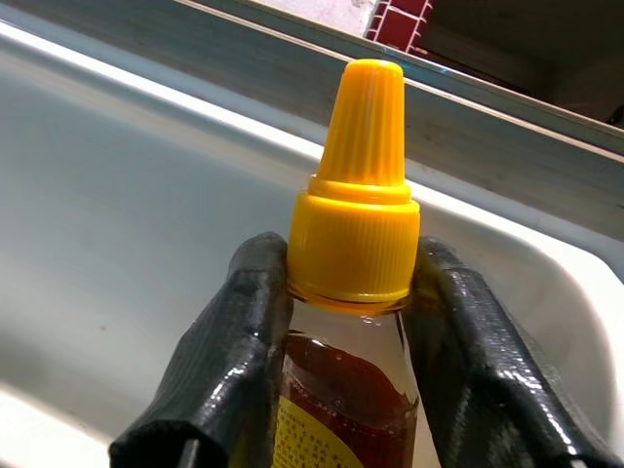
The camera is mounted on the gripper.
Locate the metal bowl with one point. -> not in the image
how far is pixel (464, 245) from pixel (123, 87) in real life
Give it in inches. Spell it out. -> six inches
